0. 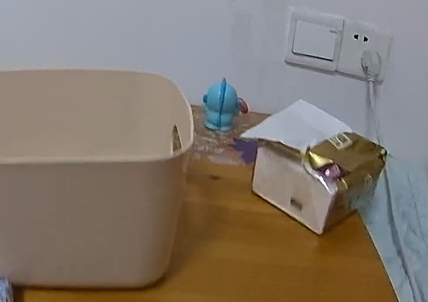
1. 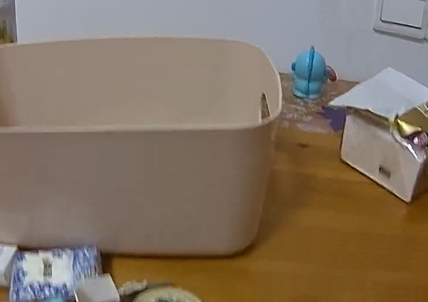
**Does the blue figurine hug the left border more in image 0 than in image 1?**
yes

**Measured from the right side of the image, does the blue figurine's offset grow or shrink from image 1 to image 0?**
grow

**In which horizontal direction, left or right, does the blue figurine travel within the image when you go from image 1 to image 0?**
left

